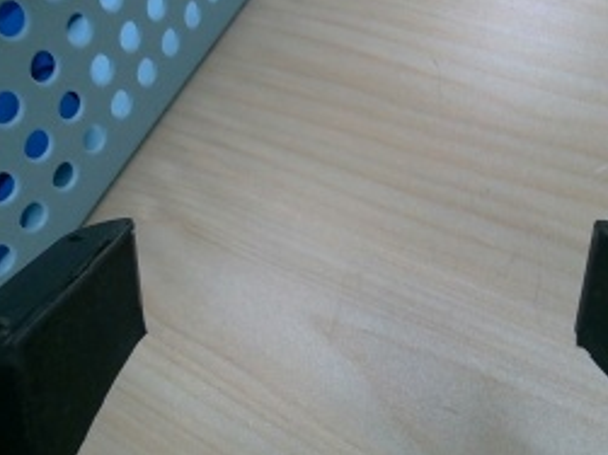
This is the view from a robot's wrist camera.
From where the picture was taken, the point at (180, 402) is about 14.6 cm away.
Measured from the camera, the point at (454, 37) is 19.8 cm away.
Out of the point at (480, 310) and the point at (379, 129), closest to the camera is the point at (480, 310).
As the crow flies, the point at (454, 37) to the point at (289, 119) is 7.2 cm.
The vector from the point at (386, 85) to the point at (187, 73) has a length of 7.5 cm.
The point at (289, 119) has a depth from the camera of 18.8 cm.
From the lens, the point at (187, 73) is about 19.8 cm away.
